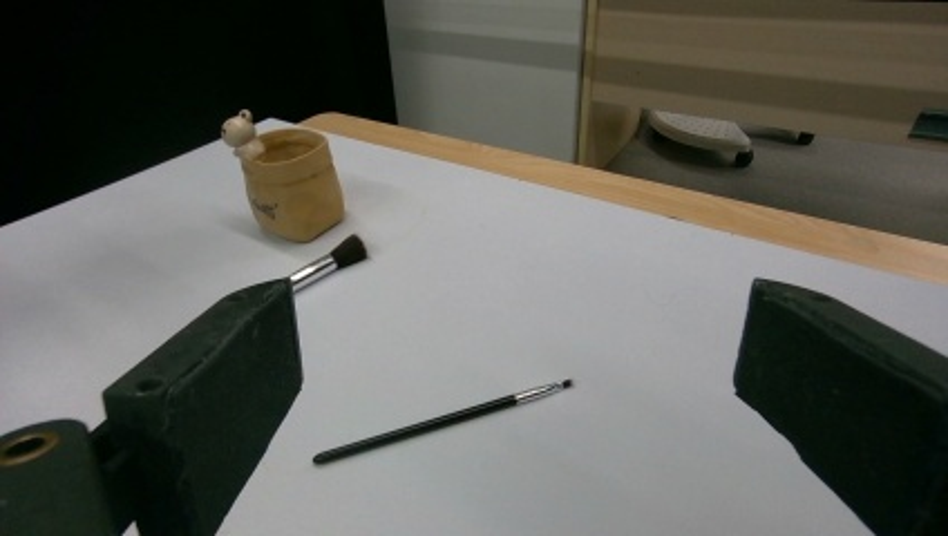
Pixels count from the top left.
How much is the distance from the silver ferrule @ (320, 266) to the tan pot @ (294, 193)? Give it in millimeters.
68 mm
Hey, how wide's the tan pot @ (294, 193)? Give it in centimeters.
7.2 cm
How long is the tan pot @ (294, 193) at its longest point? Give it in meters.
0.103 m
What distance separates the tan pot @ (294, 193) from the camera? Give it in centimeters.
39.4 cm
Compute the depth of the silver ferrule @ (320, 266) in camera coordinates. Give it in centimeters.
37.7 cm
